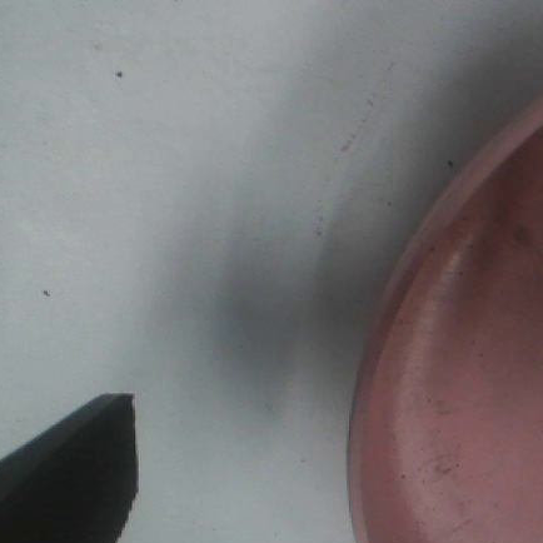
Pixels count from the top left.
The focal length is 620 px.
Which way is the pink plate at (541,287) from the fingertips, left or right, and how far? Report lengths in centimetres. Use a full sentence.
The lateral shift required before the jaws line up with the pink plate at (541,287) is 4.5 centimetres right.
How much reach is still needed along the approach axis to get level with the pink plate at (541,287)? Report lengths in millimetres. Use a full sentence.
The gripper's remaining advance to be level with the pink plate at (541,287) is 34 millimetres.
